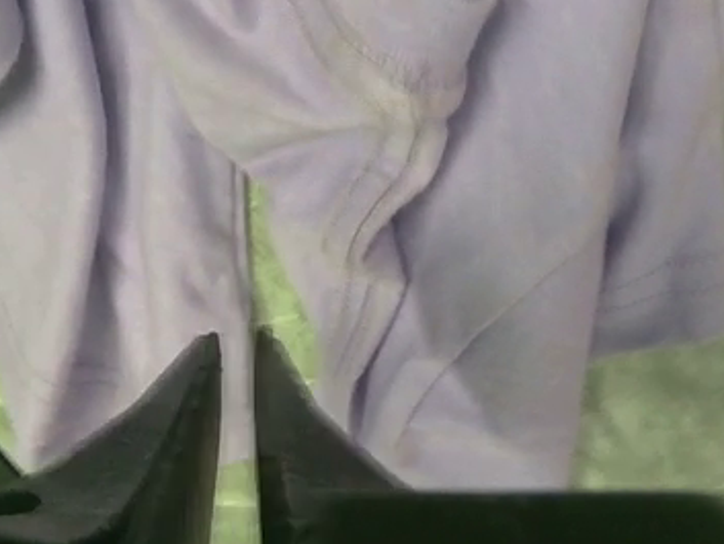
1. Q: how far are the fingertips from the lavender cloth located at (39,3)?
roughly 0.103 m
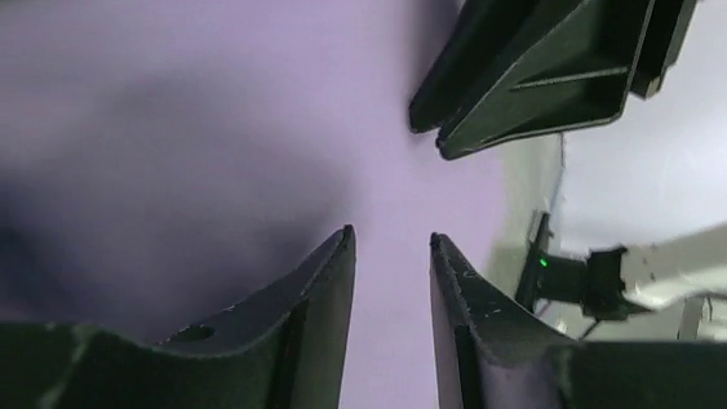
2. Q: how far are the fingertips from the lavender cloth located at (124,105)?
roughly 0.078 m
